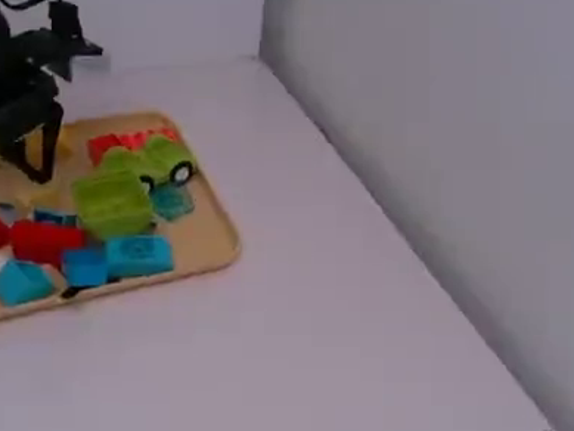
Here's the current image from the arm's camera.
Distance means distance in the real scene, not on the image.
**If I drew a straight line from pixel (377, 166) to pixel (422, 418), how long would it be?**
approx. 31.4 centimeters

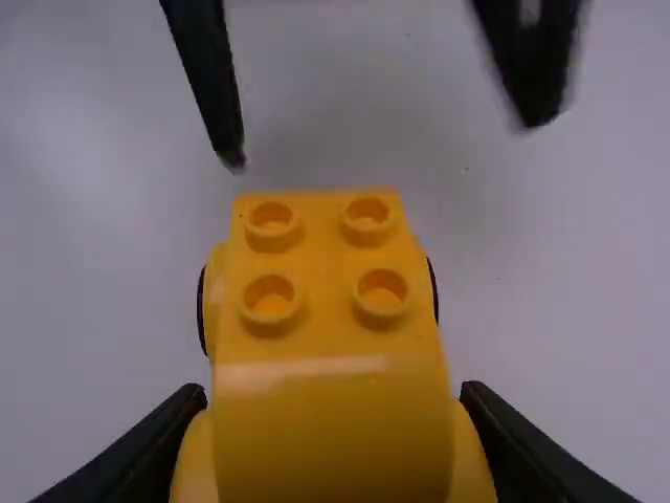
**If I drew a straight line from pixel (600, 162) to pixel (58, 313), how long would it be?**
approx. 22.3 centimeters

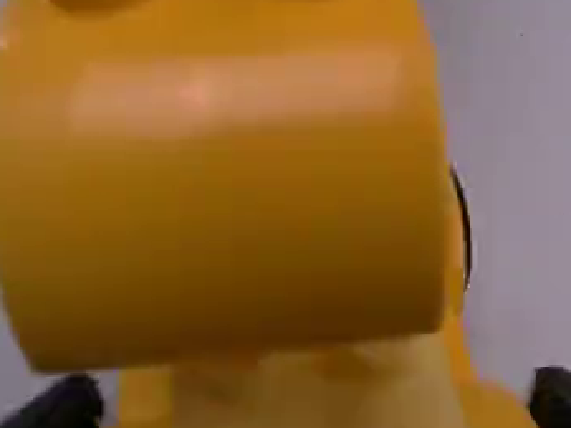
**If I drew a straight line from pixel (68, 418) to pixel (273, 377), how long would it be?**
approx. 3.5 centimeters

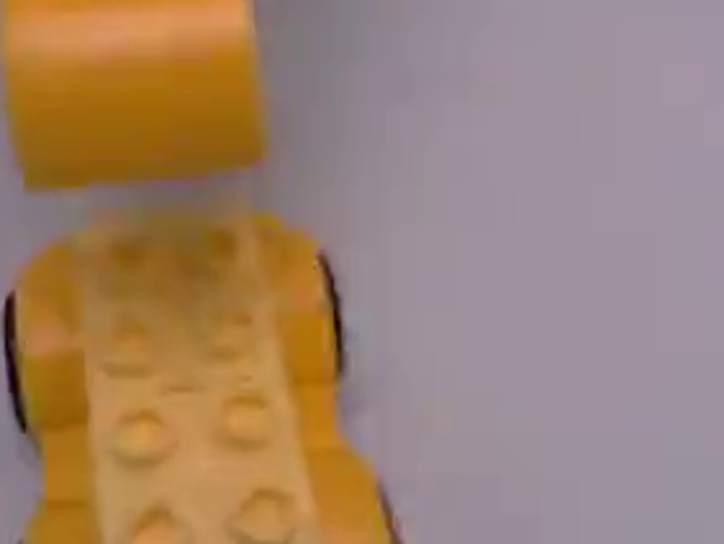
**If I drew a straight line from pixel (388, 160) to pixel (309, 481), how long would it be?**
approx. 10.4 centimeters

